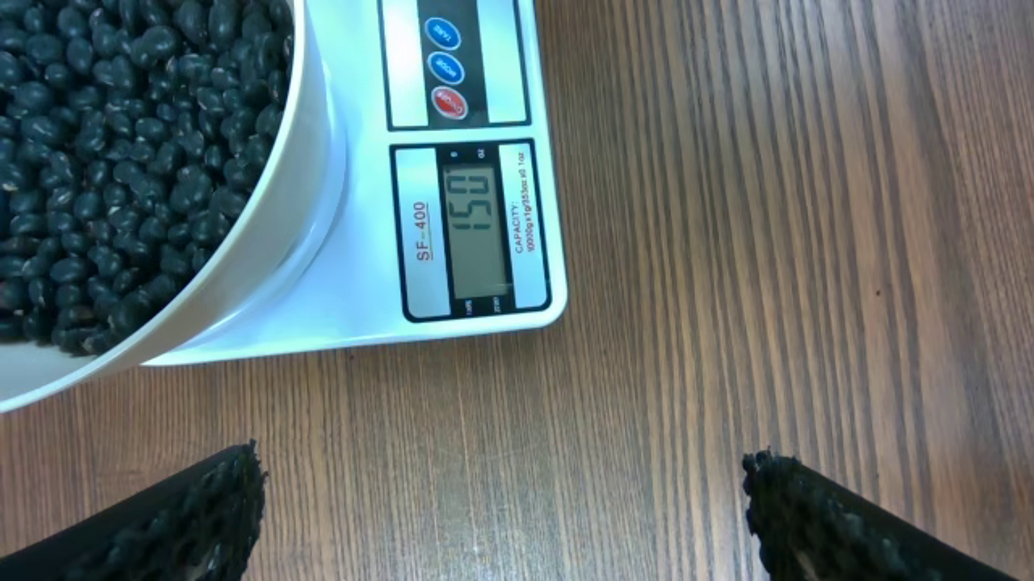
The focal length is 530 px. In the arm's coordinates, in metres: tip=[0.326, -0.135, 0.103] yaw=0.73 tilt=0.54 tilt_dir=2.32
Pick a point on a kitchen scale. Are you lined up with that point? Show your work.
Kitchen scale: at (425, 260)
Where the gripper would land: (520, 398)
Error right in the image: about -0.036 m
Error up in the image: about 0.053 m
Image right, in the arm's axes = (cos(yaw), sin(yaw)) = (cos(0.73), sin(0.73)) = (0.745, 0.667)
Image up, in the arm's axes = (-sin(yaw), cos(yaw)) = (-0.667, 0.745)
Move = error right * image right + error up * image up = -0.036 * (0.745, 0.667) + 0.053 * (-0.667, 0.745) = (-0.062, 0.015) m
New position = tip + move = (0.326, -0.135) + (-0.062, 0.015) = (0.264, -0.120) m
Distance to move = sqrt((-0.062)^2 + 0.015^2) = 0.064 m
Lined up (within 0.02 m)? 0.064 >= 0.02, so no
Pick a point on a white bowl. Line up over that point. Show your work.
White bowl: at (256, 255)
Where the gripper would land: (520, 398)
Error right in the image: about -0.066 m
Error up in the image: about 0.045 m
Image right, in the arm's axes = (cos(yaw), sin(yaw)) = (cos(0.73), sin(0.73)) = (0.745, 0.667)
Image up, in the arm's axes = (-sin(yaw), cos(yaw)) = (-0.667, 0.745)
Move = error right * image right + error up * image up = -0.066 * (0.745, 0.667) + 0.045 * (-0.667, 0.745) = (-0.079, -0.010) m
New position = tip + move = (0.326, -0.135) + (-0.079, -0.010) = (0.247, -0.145) m
Distance to move = sqrt((-0.079)^2 + (-0.010)^2) = 0.080 m
Lined up before moving (within 0.02 m)? 0.080 >= 0.02, so no
